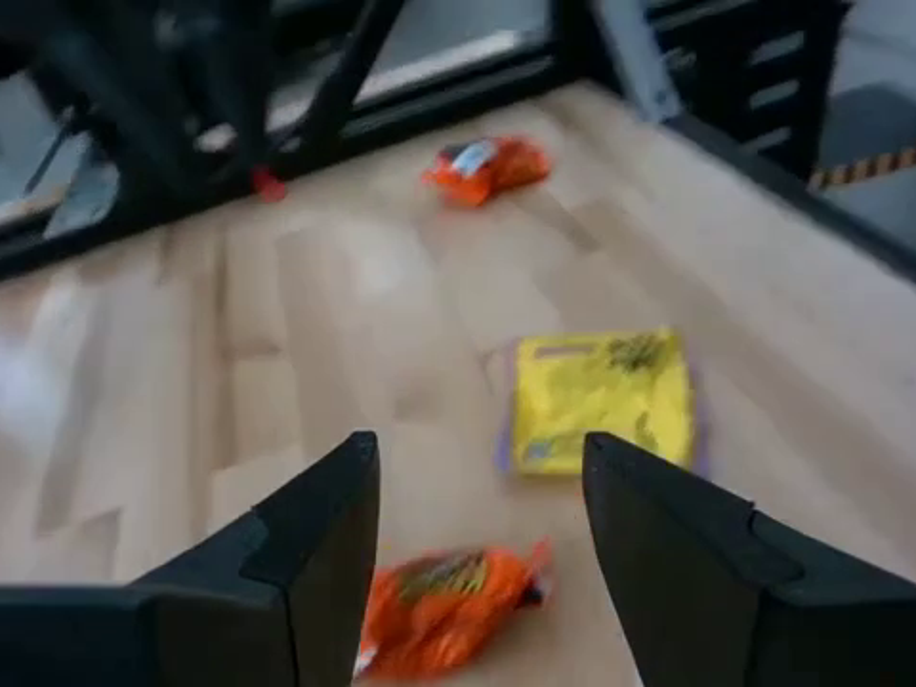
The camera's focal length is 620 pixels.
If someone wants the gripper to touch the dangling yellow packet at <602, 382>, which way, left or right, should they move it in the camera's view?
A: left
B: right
B
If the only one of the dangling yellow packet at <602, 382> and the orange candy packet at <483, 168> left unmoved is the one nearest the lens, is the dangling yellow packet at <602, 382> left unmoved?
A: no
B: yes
B
